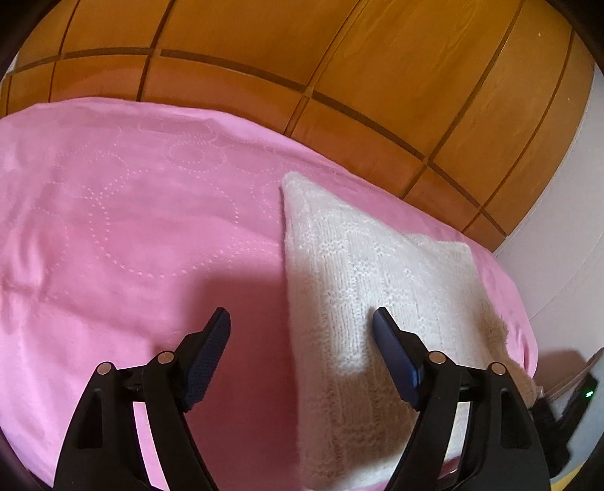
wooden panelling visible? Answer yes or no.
yes
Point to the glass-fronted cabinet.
I can't see the glass-fronted cabinet here.
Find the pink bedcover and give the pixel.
(x=132, y=227)
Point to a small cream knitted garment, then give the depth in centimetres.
(x=362, y=302), 13 centimetres
